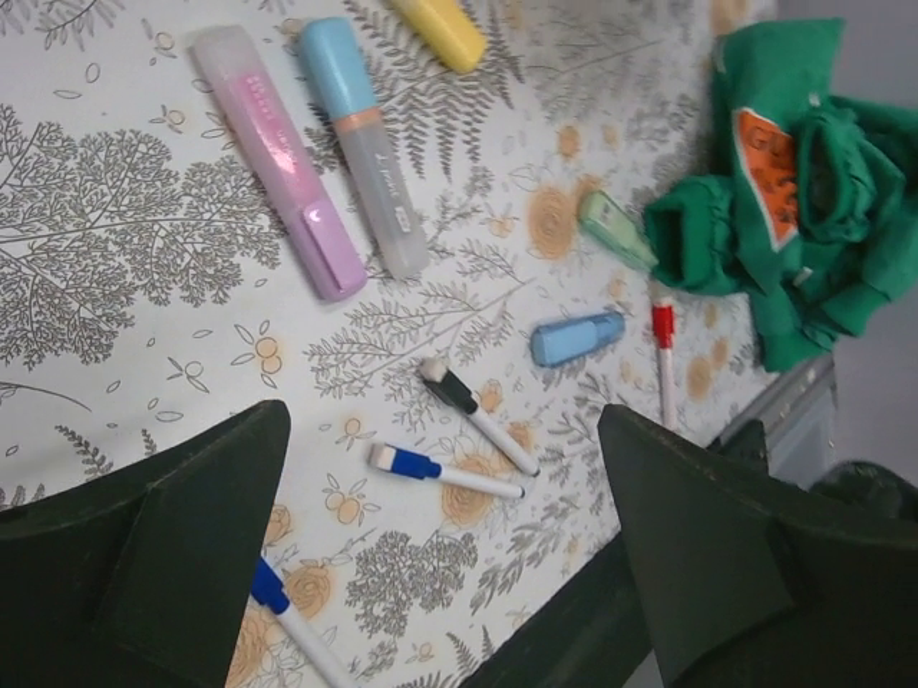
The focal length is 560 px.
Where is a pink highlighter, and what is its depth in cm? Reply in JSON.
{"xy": [231, 63], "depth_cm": 22.1}
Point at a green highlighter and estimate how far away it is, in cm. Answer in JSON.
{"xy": [604, 221], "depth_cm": 36.5}
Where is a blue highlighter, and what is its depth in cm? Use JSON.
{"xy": [555, 343], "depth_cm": 34.5}
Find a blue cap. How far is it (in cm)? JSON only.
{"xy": [330, 53], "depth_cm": 23.9}
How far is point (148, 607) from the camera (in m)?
0.082
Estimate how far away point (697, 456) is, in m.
0.104
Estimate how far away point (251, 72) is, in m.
0.224
